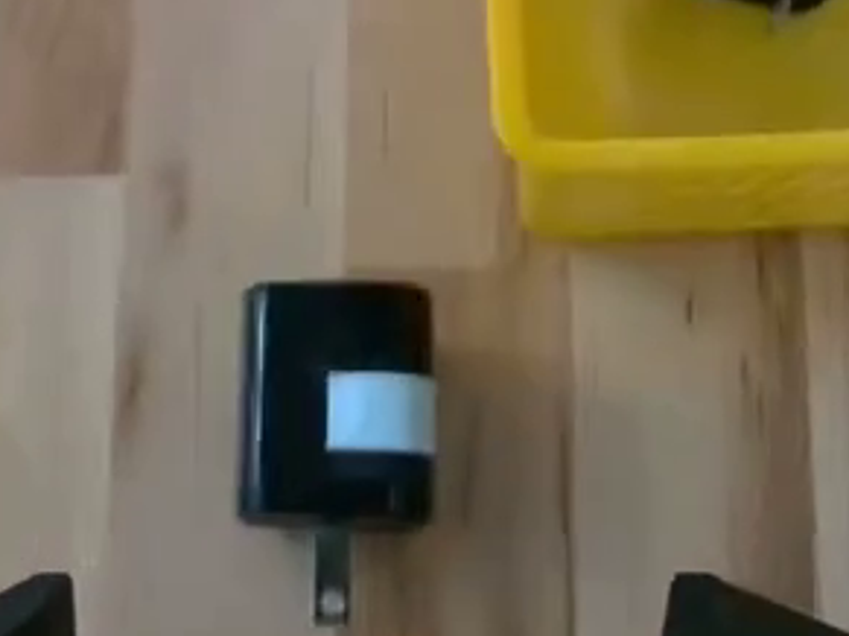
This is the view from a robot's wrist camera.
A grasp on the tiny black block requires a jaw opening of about three centimetres.
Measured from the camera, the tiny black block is fifteen centimetres away.
